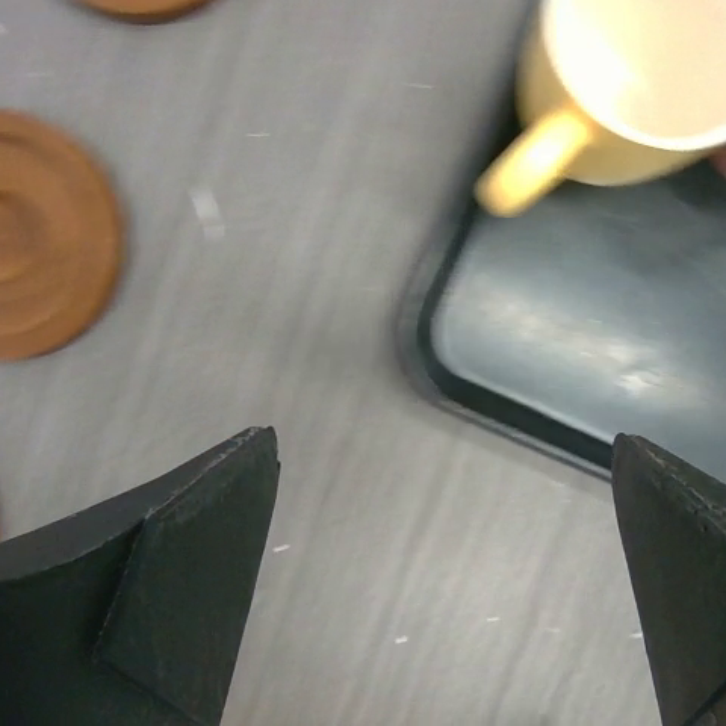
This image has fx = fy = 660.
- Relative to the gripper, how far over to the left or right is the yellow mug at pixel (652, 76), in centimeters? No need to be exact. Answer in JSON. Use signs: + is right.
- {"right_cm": 7}
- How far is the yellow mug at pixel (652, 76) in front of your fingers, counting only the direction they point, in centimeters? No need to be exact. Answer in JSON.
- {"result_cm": 12}
